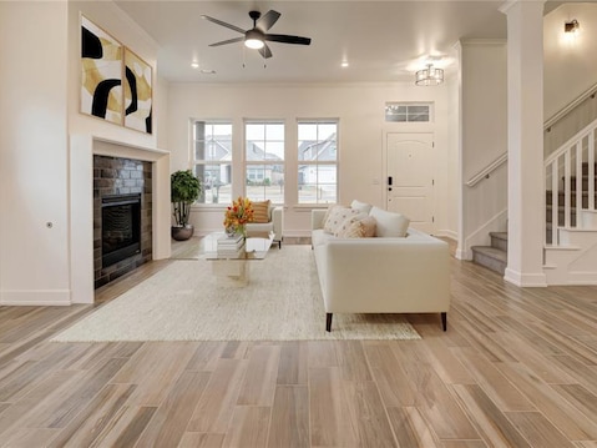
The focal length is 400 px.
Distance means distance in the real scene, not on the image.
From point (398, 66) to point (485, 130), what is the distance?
76.0 inches

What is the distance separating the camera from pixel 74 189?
133 inches

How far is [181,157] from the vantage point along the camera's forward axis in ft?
26.0

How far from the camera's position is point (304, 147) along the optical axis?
795 cm

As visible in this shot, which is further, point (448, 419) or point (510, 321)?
point (510, 321)

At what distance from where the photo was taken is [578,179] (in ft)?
13.6

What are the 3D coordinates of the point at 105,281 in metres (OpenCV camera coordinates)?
(-1.98, 0.59, 4.05)

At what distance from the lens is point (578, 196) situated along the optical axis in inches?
162

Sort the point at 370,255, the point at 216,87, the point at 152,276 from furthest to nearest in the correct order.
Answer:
the point at 216,87
the point at 152,276
the point at 370,255

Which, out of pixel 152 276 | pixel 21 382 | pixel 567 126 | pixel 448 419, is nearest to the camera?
pixel 448 419

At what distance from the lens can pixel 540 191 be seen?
13.3ft

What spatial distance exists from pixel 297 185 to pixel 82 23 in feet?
15.8

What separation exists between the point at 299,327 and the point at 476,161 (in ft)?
13.5

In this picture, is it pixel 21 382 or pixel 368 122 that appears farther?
pixel 368 122

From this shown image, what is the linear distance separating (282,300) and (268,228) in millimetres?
2675

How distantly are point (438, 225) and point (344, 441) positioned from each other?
6.97 m

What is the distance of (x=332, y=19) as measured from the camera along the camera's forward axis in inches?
188

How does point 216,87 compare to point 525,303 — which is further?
point 216,87

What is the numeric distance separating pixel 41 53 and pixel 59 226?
1.47 metres

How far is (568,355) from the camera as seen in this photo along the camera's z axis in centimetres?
233

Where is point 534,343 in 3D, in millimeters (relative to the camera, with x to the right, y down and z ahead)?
(1497, 761, 2518)

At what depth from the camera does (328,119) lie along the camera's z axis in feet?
25.7

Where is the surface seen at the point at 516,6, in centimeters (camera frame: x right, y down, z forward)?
(228, -227, 415)
